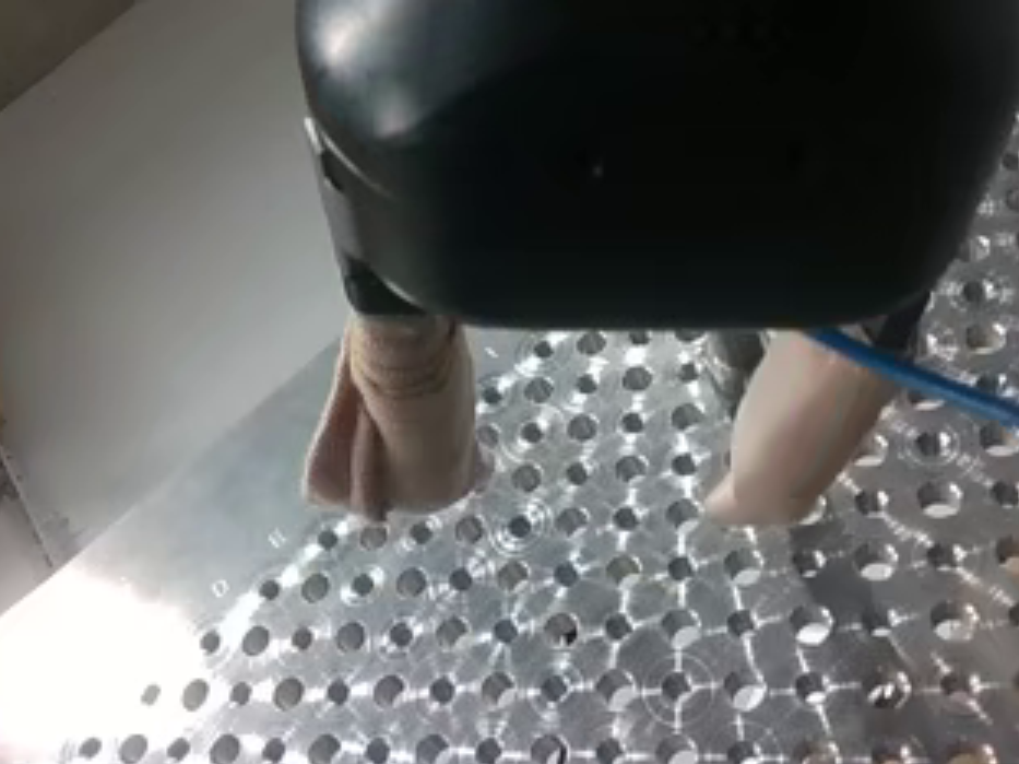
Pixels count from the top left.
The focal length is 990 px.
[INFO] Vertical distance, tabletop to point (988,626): 0.00 m.
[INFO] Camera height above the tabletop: 0.21 m.
